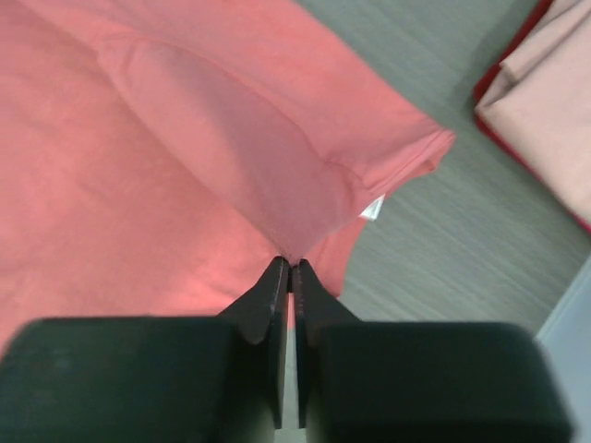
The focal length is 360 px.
Find the distance between the spot at pixel (121, 157) and the camera. Reply in plain English. That's 29.6 cm.
Report the point-to-point distance between the spot at pixel (497, 158) and the spot at pixel (548, 204). Reply in plain English. roughly 8.0 cm
Work out how far the spot at pixel (548, 204) is from the camera's viewpoint. Reply in plain English. Its depth is about 37.6 cm.
depth from camera for the spot at pixel (511, 156)
Reply in plain English. 35.9 cm.
Is the spot at pixel (93, 214) less than 44 cm out from the lens? Yes
Which one is less deep in the scene, the spot at pixel (12, 132) or the spot at pixel (497, 158)? Reply in plain English. Going with the spot at pixel (12, 132).
the depth at the spot at pixel (294, 55)? Reply in plain English. Approximately 30.5 cm.
